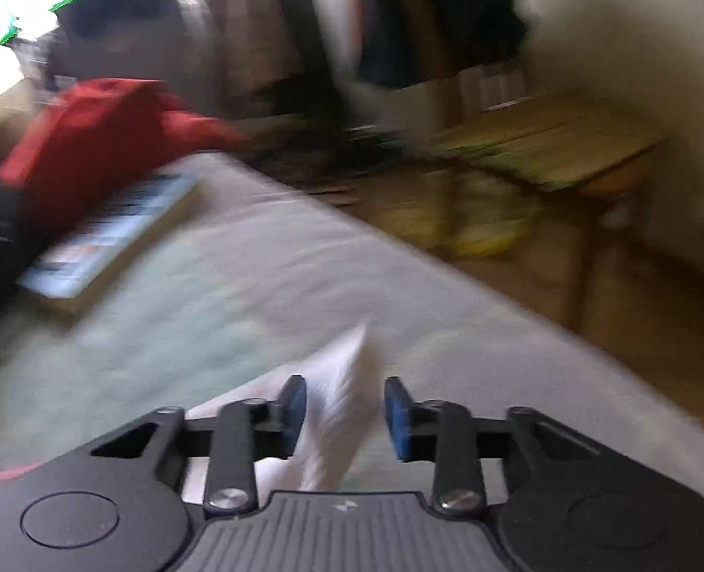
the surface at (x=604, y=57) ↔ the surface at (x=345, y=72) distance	116.9 cm
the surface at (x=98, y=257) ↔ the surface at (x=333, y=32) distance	155.8 cm
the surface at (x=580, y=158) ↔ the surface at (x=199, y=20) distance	153.8 cm
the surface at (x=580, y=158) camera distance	55.9 cm
